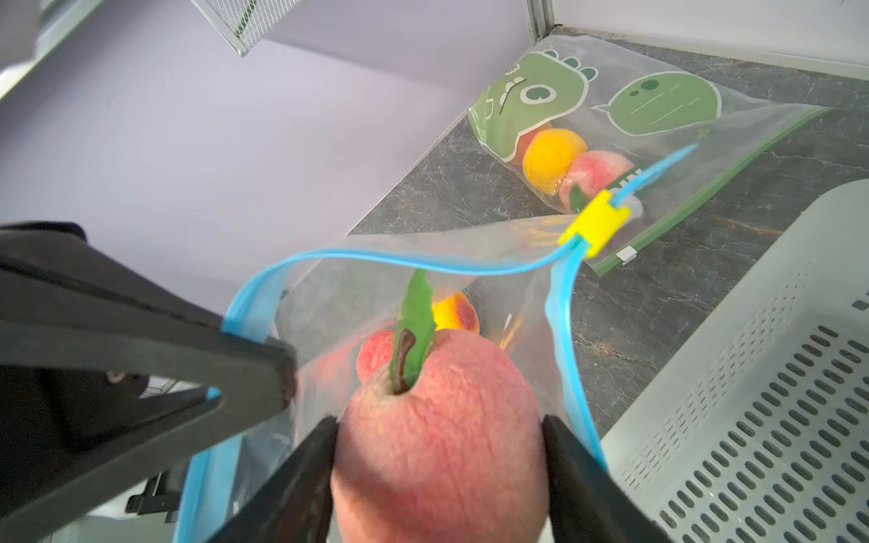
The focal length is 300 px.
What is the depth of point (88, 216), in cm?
42.2
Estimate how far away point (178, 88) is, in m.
0.395
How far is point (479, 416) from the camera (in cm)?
7.6
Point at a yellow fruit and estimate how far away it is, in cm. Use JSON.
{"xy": [556, 145], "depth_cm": 35.0}
